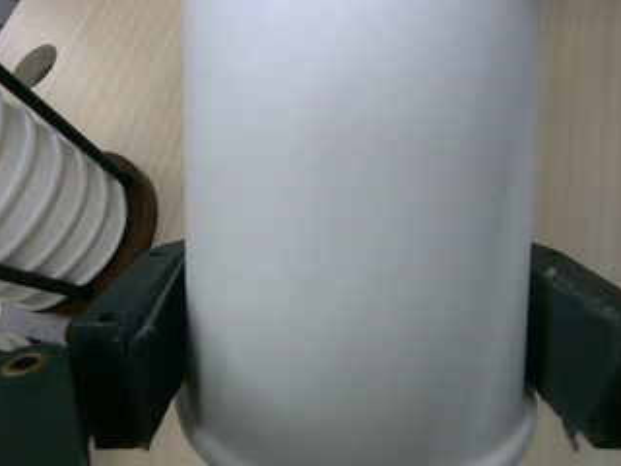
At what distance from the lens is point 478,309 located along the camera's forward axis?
2.56 inches

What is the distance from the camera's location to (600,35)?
18.2 cm

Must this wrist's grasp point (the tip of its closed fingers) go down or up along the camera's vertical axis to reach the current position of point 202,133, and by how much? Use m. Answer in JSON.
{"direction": "up", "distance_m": 0.024}

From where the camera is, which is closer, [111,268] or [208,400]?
[208,400]

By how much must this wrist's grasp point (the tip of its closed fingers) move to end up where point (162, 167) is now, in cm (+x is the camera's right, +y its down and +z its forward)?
(-9.6, -4.5, 13.1)

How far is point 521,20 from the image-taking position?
6.1 cm

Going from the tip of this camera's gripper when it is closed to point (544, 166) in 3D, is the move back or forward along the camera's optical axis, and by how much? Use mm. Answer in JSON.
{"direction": "forward", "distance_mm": 55}

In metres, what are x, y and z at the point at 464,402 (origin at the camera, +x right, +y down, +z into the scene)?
(0.025, 0.027, 0.067)

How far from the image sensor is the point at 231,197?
2.55 inches

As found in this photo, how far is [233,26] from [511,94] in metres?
0.04

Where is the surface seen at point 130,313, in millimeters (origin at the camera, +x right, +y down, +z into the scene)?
(-29, 13, 67)

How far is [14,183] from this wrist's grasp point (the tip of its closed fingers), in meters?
0.14

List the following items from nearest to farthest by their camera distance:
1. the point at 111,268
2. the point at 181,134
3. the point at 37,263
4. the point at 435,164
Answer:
the point at 435,164, the point at 37,263, the point at 111,268, the point at 181,134

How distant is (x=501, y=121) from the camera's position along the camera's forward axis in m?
0.06

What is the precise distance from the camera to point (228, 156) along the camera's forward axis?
6.4 cm

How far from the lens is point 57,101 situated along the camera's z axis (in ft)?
1.02

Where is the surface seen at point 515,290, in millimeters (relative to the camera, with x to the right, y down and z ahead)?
(34, 10, 70)

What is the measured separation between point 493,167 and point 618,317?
0.097 ft

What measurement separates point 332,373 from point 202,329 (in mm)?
25

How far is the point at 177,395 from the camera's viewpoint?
8.5 centimetres

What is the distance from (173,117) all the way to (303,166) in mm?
225

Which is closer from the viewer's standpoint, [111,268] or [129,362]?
[129,362]

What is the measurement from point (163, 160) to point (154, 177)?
0.47 inches

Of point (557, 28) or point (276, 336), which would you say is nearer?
point (276, 336)

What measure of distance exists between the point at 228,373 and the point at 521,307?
0.167ft

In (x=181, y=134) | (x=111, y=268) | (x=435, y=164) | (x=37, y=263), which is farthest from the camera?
(x=181, y=134)

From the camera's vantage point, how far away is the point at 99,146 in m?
0.27
